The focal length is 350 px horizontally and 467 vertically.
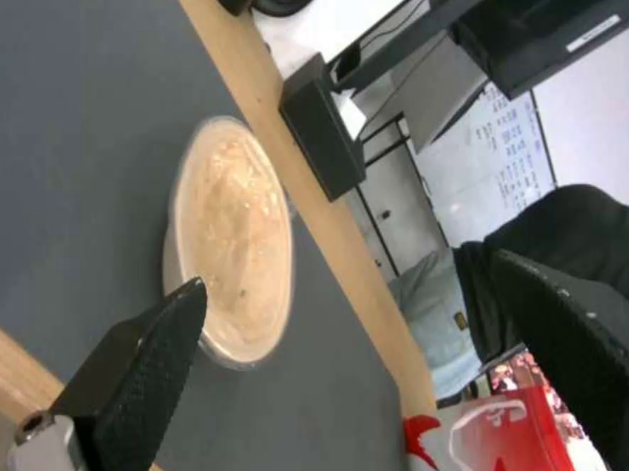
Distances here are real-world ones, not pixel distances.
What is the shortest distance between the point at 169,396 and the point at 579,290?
108mm

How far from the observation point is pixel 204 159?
302mm

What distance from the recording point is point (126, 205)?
27.9 centimetres

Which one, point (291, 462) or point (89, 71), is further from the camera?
point (291, 462)

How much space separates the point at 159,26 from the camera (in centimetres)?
39.7

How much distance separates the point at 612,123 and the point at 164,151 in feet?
9.727

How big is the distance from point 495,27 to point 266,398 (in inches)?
28.76

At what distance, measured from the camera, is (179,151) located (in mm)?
359

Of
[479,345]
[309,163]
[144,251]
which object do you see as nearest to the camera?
[144,251]

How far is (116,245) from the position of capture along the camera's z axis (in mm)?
259

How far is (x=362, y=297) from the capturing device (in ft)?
2.434

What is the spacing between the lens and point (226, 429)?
29.6 cm

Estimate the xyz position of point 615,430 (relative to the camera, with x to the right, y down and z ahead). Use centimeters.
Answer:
(6.4, 3.1, 7.1)

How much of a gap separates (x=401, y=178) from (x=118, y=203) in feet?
8.875

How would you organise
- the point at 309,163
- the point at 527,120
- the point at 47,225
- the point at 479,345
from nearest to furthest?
the point at 47,225, the point at 309,163, the point at 479,345, the point at 527,120

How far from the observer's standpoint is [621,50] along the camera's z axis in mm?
2168

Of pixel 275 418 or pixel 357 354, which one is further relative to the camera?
pixel 357 354

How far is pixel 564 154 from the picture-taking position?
240.8 centimetres

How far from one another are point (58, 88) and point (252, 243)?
188 mm

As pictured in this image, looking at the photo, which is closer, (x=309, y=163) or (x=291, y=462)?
(x=291, y=462)

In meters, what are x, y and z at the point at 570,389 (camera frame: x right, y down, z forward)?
(0.064, 0.029, 0.084)

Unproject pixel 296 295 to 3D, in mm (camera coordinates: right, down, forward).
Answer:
(-26, 64, 482)

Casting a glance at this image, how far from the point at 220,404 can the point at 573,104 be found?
2.822 meters
